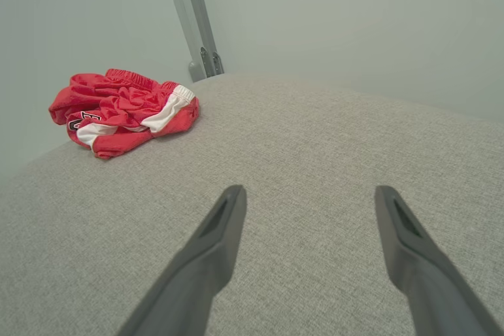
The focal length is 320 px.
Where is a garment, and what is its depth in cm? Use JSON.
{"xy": [117, 109], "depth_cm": 39.3}
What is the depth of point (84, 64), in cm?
79.3
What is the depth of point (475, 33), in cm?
57.2
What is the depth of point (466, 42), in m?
0.590
